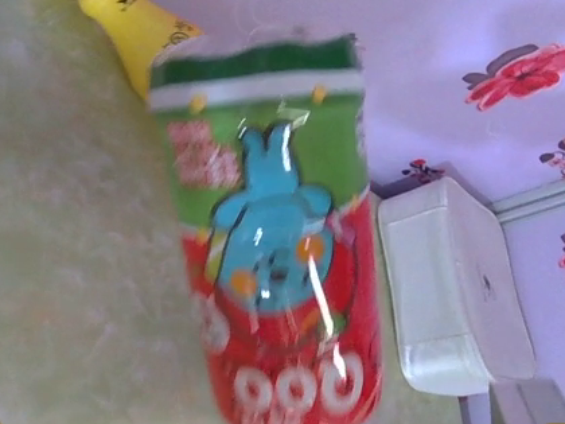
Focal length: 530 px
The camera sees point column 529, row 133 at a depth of 26.0 inches.
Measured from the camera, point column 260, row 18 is 18.5 inches away.
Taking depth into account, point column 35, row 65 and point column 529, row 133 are 22.0 inches apart.
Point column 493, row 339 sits 24.6 inches from the camera.
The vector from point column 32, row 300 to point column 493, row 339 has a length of 20.6 inches.
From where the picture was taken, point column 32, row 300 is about 11.5 inches away.
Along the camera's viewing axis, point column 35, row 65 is 13.7 inches out.
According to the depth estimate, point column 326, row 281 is 5.8 inches from the camera.
